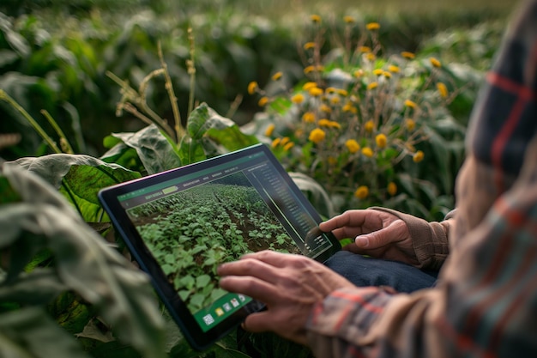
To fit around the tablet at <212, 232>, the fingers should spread 24cm.
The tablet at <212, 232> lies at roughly 93cm from the camera.
